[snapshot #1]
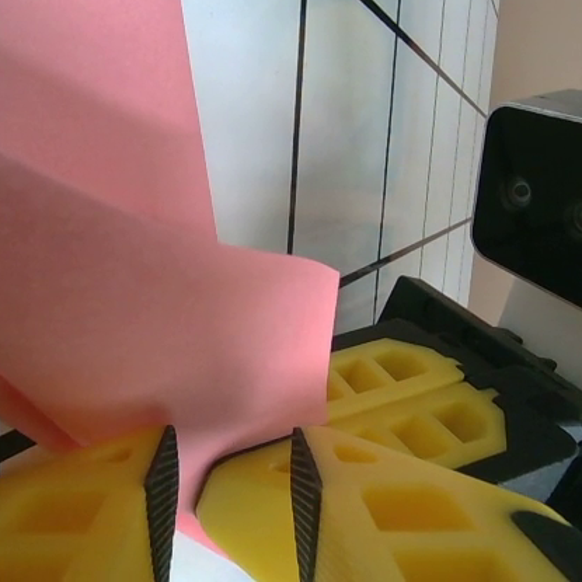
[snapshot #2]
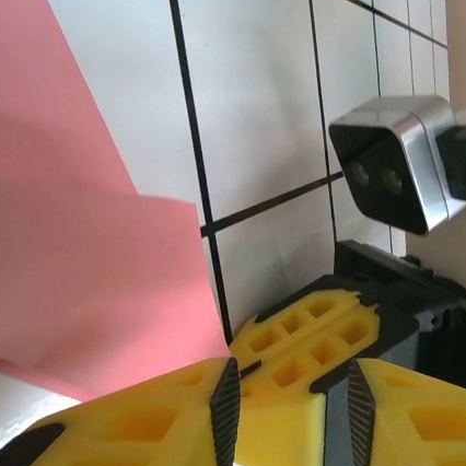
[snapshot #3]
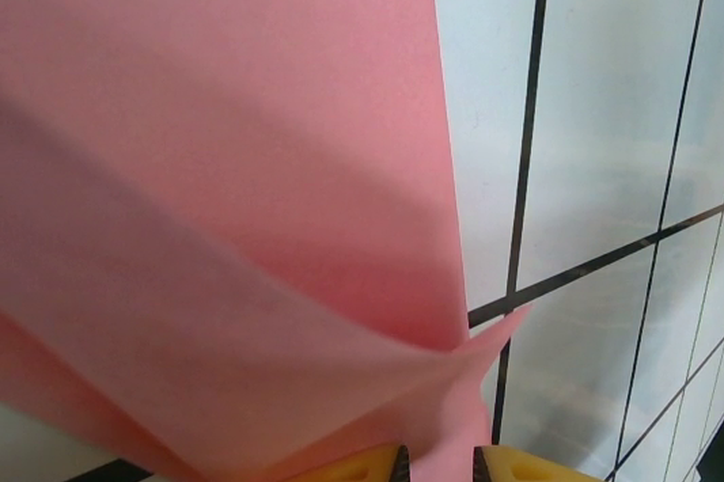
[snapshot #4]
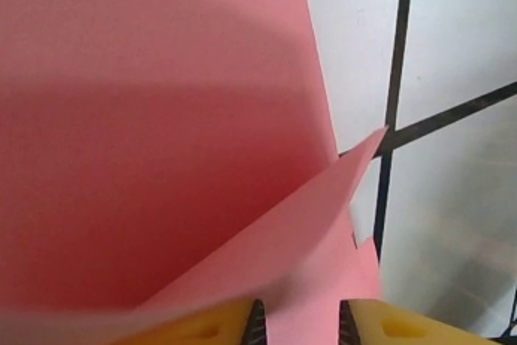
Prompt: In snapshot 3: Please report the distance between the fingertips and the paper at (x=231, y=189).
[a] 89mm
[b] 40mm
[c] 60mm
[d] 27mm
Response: c

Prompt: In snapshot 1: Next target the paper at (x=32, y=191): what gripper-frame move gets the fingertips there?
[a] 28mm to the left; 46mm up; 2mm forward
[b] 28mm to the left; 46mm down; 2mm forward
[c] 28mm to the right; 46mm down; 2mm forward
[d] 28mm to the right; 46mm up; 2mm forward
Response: a

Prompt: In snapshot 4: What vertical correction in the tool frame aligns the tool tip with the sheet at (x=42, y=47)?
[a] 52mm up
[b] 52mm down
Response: a

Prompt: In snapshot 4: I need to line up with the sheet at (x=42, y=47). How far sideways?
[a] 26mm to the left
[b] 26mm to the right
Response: a

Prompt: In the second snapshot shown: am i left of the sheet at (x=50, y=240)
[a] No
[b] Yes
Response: a

